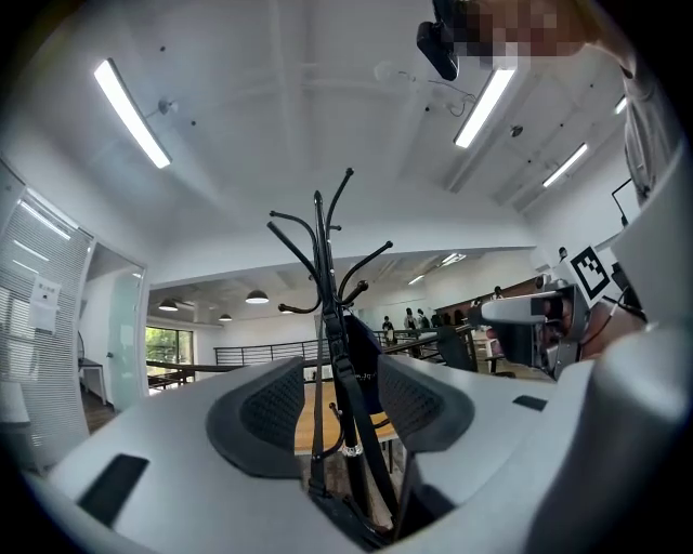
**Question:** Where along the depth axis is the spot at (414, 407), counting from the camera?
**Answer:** 65 millimetres

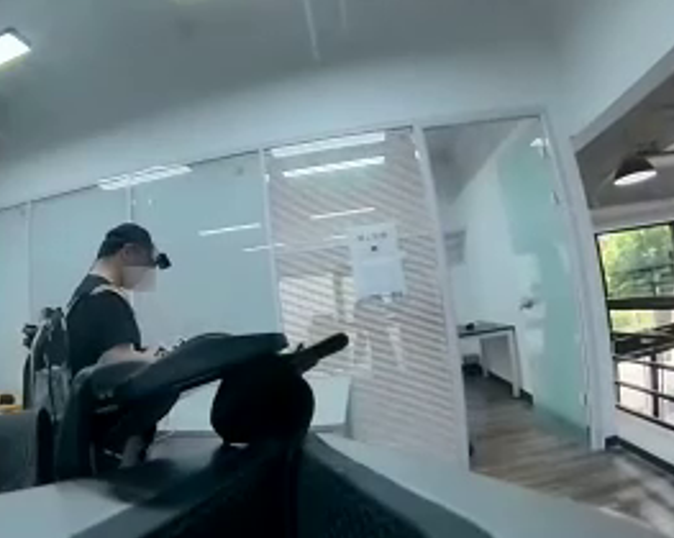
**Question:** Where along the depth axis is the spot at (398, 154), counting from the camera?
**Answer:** 2589 millimetres

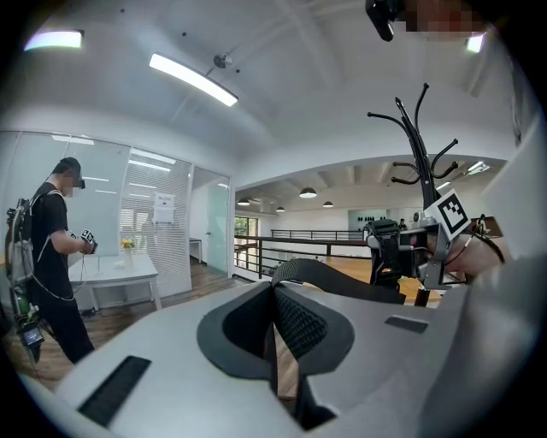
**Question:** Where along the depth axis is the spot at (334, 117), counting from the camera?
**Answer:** 1764 millimetres

